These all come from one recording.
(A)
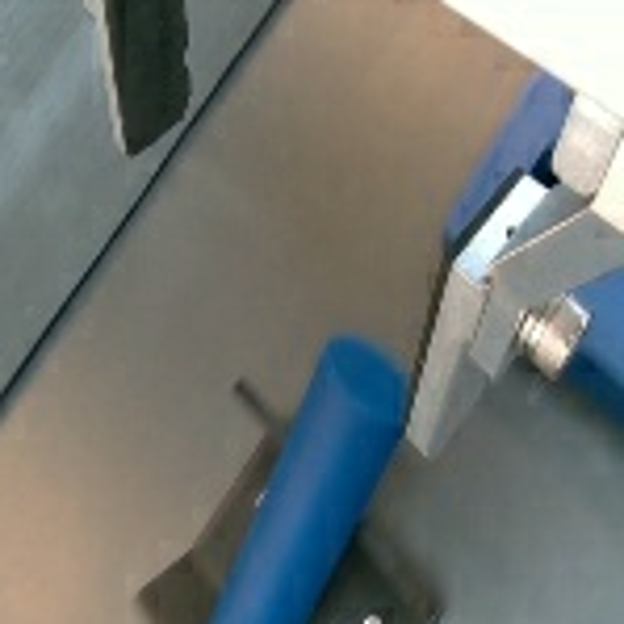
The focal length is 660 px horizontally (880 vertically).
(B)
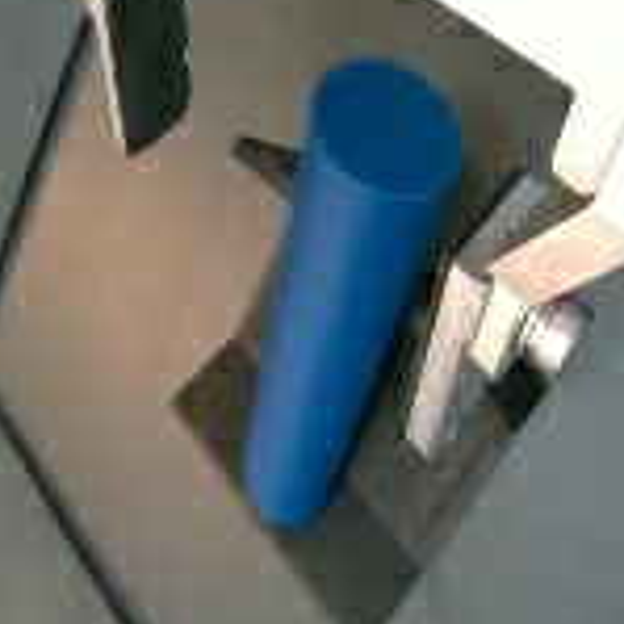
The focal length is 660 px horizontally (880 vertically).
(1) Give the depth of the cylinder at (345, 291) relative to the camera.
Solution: Its depth is about 18.2cm.
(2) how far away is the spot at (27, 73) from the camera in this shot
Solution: Around 35.5cm.
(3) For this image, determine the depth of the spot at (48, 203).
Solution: Looks like 37.7cm.
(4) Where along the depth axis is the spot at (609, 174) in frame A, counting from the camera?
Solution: I'd say 9.6cm.
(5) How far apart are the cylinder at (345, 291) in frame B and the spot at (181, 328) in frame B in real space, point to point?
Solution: I get 17.5cm.
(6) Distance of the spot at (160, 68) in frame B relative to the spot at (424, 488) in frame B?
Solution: Roughly 17.8cm.
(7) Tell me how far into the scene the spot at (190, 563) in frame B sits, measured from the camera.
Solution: It's roughly 34.4cm from the lens.
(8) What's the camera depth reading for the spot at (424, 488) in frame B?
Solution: The depth is 27.9cm.
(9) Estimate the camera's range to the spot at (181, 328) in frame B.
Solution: It's roughly 33.9cm from the lens.
